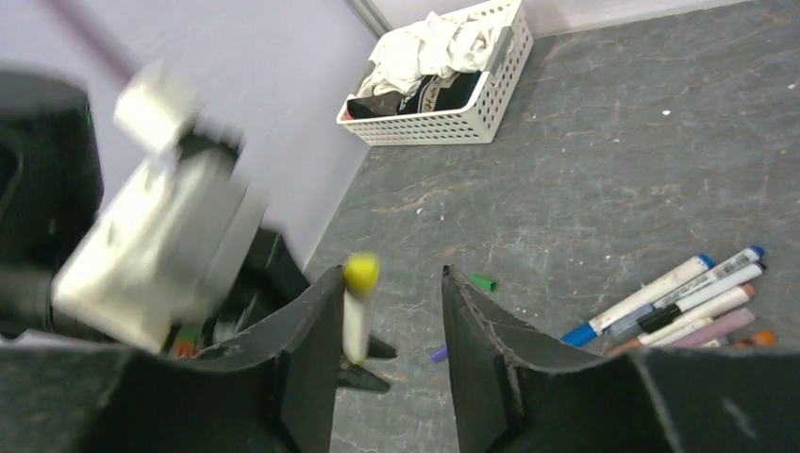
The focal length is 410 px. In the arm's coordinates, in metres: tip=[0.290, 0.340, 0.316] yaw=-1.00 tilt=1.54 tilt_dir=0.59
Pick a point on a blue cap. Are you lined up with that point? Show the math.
Blue cap: at (581, 335)
Going straight down, the gripper lands at: (393, 273)
Offset right in the picture ~ 0.003 m
Offset up in the picture ~ 0.069 m (measured in the arm's xy plane; from this camera angle, the point appears below the landing spot)
Picture right, in the arm's axes = (cos(yaw), sin(yaw)) = (cos(-1.00), sin(-1.00)) = (0.540, -0.841)
Picture up, in the arm's axes = (-sin(yaw), cos(yaw)) = (0.841, 0.540)
Move = offset right * picture right + offset up * picture up = 0.003 * (0.540, -0.841) + 0.069 * (0.841, 0.540) = (0.060, 0.035) m
Goal = tip + move = (0.290, 0.340) + (0.060, 0.035) = (0.350, 0.375) m
Distance to move = sqrt(0.060**2 + 0.035**2) = 0.069 m
Lined up (within 0.02 m)? 0.069 >= 0.02, so no
